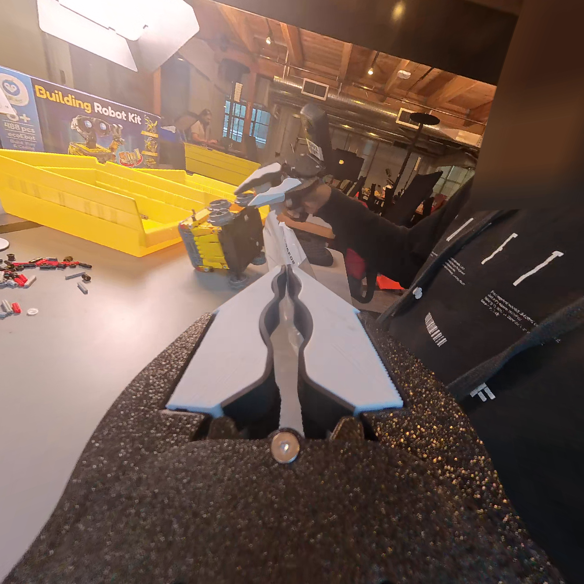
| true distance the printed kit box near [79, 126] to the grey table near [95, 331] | 22 in |
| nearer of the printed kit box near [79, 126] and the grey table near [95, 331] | the grey table |
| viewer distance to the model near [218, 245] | 16 in |
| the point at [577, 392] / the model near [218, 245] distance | 16 in |
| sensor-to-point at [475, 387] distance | 8 in |
